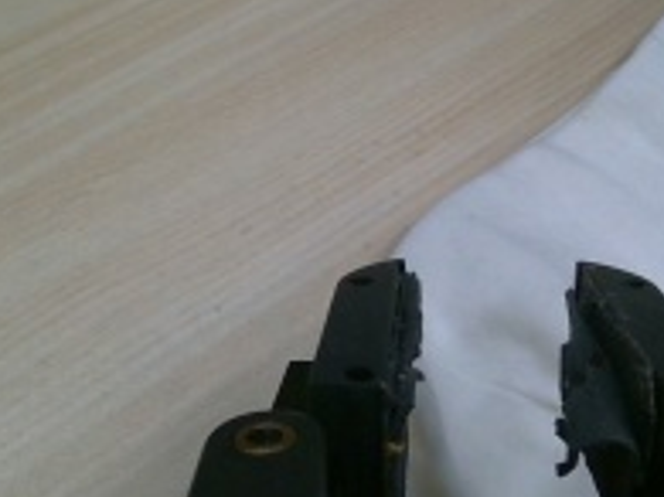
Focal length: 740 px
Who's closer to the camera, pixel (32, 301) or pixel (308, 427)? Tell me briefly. Pixel (308, 427) is the nearer one.
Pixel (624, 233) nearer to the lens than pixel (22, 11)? yes
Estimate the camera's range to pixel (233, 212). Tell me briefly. 16.3 centimeters from the camera.
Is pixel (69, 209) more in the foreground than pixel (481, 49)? yes
